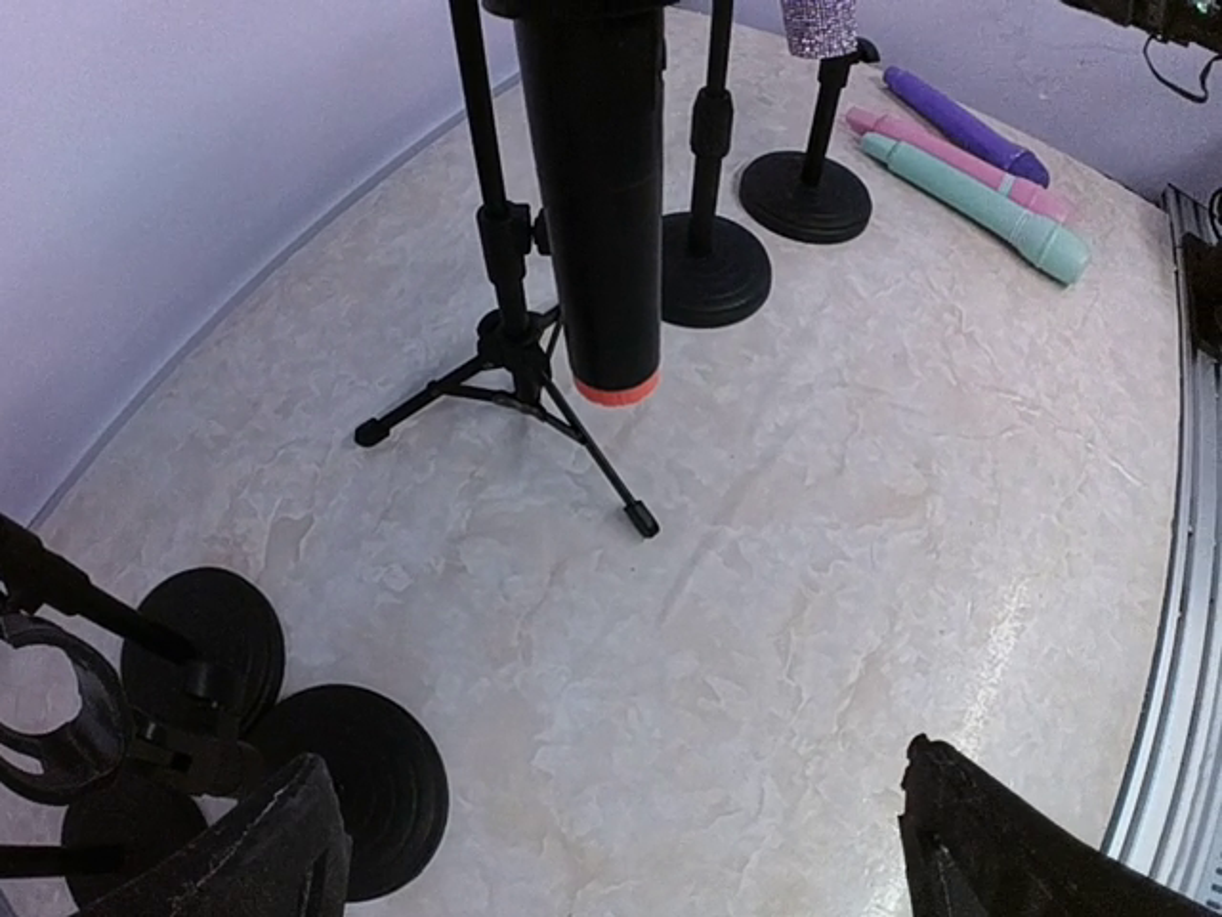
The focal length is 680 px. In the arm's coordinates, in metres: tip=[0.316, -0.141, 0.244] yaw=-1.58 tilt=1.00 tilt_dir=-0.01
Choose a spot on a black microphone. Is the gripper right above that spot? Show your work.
Black microphone: at (592, 56)
Going straight down, the gripper lands at: (628, 819)
Gap right in the picture: about -0.002 m
Gap up in the picture: about 0.144 m
Picture right, in the arm's axes = (cos(yaw), sin(yaw)) = (cos(-1.58), sin(-1.58)) = (-0.009, -1.000)
Picture up, in the arm's axes = (-sin(yaw), cos(yaw)) = (1.000, -0.009)
Move = gap right * picture right + gap up * picture up = -0.002 * (-0.009, -1.000) + 0.144 * (1.000, -0.009) = (0.144, 0.001) m
Target = tip + move = (0.316, -0.141) + (0.144, 0.001) = (0.460, -0.140) m
Distance to move = sqrt(0.144^2 + 0.001^2) = 0.144 m
Lined up (within 0.02 m)? 0.144 >= 0.02, so no
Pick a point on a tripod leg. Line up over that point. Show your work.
Tripod leg: at (634, 507)
Going straight down, the gripper lands at: (628, 819)
Gap right in the picture: about 0.008 m
Gap up in the picture: about 0.162 m
Picture right, in the arm's axes = (cos(yaw), sin(yaw)) = (cos(-1.58), sin(-1.58)) = (-0.009, -1.000)
Picture up, in the arm's axes = (-sin(yaw), cos(yaw)) = (1.000, -0.009)
Move = gap right * picture right + gap up * picture up = 0.008 * (-0.009, -1.000) + 0.162 * (1.000, -0.009) = (0.162, -0.009) m
Target = tip + move = (0.316, -0.141) + (0.162, -0.009) = (0.478, -0.150) m
Distance to move = sqrt(0.162^2 + (-0.009)^2) = 0.162 m
Lined up before moving (within 0.02 m)? 0.162 >= 0.02, so no
